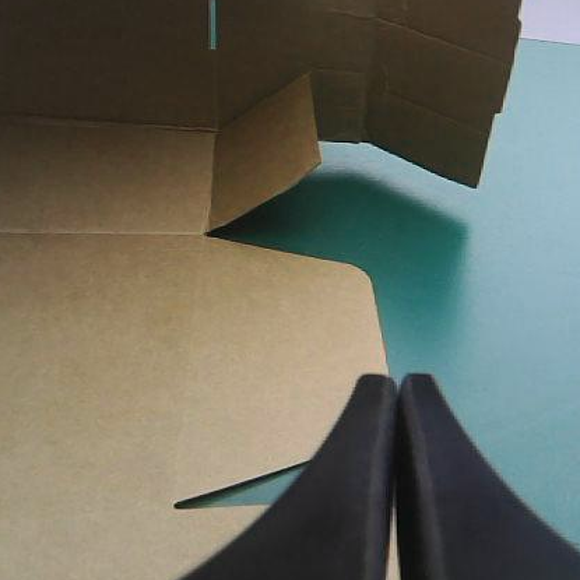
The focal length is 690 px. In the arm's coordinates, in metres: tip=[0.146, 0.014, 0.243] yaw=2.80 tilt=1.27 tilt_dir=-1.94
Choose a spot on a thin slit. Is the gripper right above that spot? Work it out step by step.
Thin slit: pixel (243, 485)
Where the gripper would land: below the image
Error right in the image ≈ -0.044 m
Error up in the image ≈ 0.082 m
Image right, in the arm's axes = (cos(yaw), sin(yaw)) = (cos(2.80), sin(2.80)) = (-0.942, 0.335)
Image up, in the arm's axes = (-sin(yaw), cos(yaw)) = (-0.335, -0.942)
Move = error right × image right + error up × image up = -0.044 × (-0.942, 0.335) + 0.082 × (-0.335, -0.942) = (0.014, -0.092) m
Target = tip + move = (0.146, 0.014) + (0.014, -0.092) = (0.160, -0.078) m
Length of the move = √(0.014² + (-0.092)²) = 0.093 m
Lined up (within 0.02 m)? 0.093 ≥ 0.02, so no
